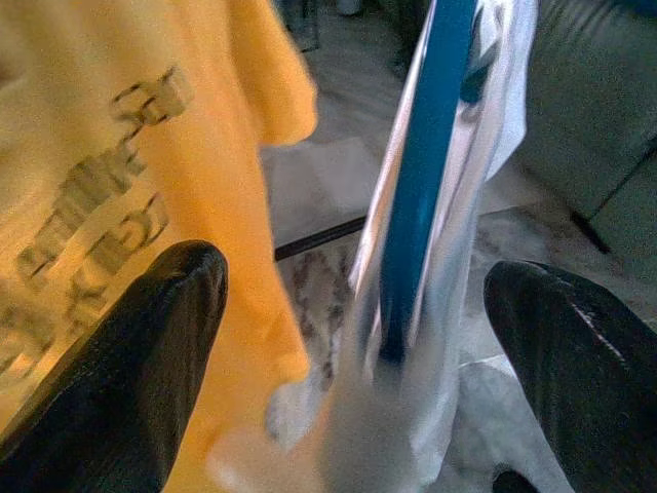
Query: Need depth of pixel (151, 454) from the camera. (Unit: mm) No need to be exact. Reply in plain English.
Result: Close to 68 mm.
Query: How far is pixel (403, 321) from where the picture was taken? (Unit: mm) No need to be exact. Reply in plain English.
Result: Pixel (403, 321) sits about 92 mm away.
Query: Any idea how far pixel (500, 323) is from pixel (622, 447)? (Unit: mm) No need to be exact. Reply in plain English.
Result: I'd say 37 mm.
Query: Work out how far pixel (565, 402) is from pixel (174, 290). (Unit: mm) No need to be exact. Reply in plain English.
Result: Best guess: 72 mm.
Query: What is the depth value of pixel (500, 323)? (Unit: mm) No need to be exact. Reply in plain English.
Result: 97 mm.
Query: In three-dimensional space, how far apart are pixel (532, 271) and pixel (151, 454)? (Unit: mm) No need to be exact. Reply in plain English.
Result: Close to 80 mm.
